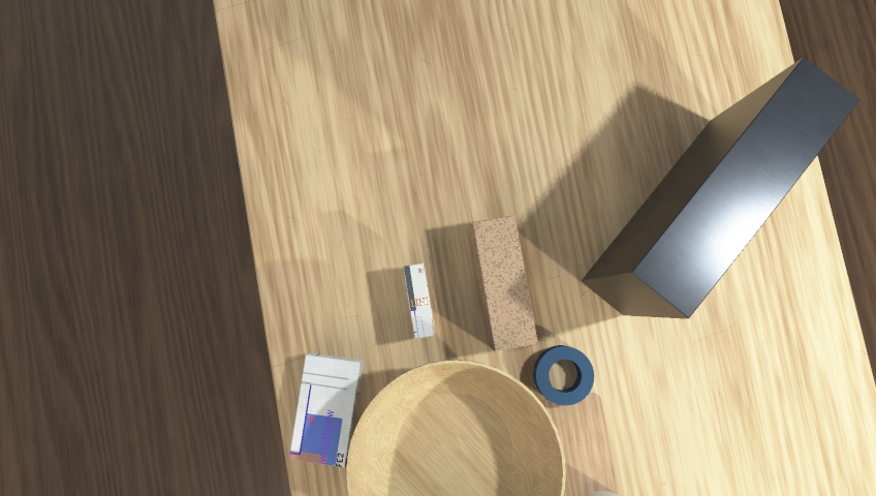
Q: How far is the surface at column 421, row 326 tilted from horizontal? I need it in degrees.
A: 0°.
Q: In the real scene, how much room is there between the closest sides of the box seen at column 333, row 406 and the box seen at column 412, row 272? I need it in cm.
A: 5.7 cm.
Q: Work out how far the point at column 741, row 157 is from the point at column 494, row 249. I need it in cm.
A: 21.8 cm.
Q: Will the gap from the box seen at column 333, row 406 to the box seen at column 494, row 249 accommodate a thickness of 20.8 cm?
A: No.
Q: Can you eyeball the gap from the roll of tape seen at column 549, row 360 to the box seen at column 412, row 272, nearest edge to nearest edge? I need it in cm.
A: 10.5 cm.
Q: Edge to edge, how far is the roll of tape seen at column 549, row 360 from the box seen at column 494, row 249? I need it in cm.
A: 1.7 cm.
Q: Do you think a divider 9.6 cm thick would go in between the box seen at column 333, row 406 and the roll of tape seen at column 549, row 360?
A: Yes.
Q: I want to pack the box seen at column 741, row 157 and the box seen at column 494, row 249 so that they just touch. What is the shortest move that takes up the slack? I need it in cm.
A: 6.3 cm.
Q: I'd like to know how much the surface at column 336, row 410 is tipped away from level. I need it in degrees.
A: 0°.
